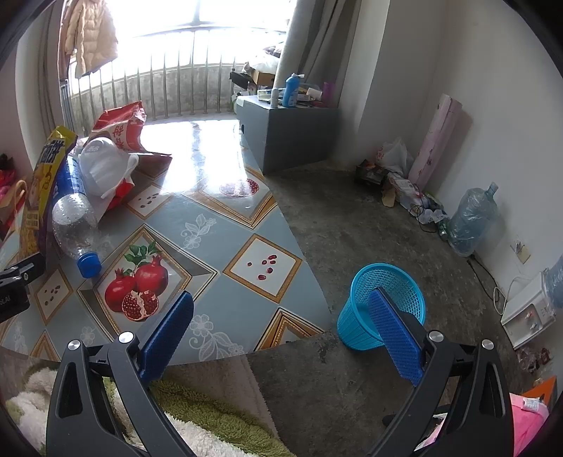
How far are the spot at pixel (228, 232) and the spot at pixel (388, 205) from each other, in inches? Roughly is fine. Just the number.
48
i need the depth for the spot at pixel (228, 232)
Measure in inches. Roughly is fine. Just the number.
10
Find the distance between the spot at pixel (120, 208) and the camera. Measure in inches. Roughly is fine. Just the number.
11
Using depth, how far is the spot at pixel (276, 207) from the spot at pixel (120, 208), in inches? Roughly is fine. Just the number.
10
